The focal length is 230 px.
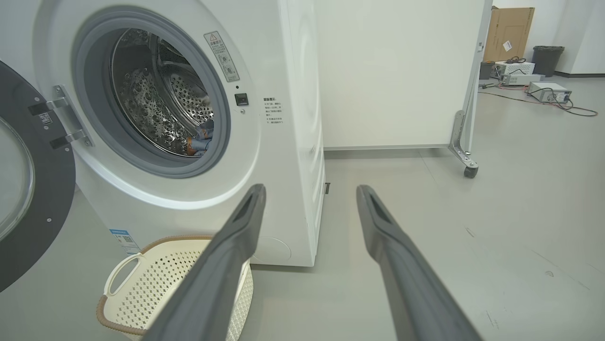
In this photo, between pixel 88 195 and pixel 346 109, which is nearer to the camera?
pixel 88 195

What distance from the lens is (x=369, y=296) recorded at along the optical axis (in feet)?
1.887

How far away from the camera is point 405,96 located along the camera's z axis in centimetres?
102.9

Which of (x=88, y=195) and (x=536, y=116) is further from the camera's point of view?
(x=536, y=116)

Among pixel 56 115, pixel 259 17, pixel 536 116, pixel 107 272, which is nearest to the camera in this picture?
pixel 259 17

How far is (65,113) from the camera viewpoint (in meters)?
0.474

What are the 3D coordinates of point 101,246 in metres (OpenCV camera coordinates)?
(-0.715, 0.199, 0.820)

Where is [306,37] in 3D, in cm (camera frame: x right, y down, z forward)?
(1.2, -36.1, 54.4)

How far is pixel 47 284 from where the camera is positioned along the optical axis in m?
0.692

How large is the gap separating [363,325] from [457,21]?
110.9 centimetres

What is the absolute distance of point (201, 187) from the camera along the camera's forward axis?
0.550 metres

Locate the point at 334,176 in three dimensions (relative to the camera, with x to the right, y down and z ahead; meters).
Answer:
(0.157, -0.070, 1.126)

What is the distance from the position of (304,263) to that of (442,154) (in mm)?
1015

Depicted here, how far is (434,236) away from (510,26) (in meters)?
3.797

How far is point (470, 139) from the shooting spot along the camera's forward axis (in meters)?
1.117

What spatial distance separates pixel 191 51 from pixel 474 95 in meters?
1.143

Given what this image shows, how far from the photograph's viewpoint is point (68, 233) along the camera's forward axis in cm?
92.4

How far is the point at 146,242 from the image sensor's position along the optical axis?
2.197ft

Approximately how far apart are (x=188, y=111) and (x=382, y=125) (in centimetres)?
83.9

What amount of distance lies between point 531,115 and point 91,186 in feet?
8.122

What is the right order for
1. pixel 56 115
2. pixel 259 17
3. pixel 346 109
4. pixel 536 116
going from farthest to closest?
pixel 536 116 → pixel 346 109 → pixel 56 115 → pixel 259 17

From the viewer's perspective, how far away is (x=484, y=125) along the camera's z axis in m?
1.519

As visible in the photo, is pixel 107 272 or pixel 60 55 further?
pixel 107 272
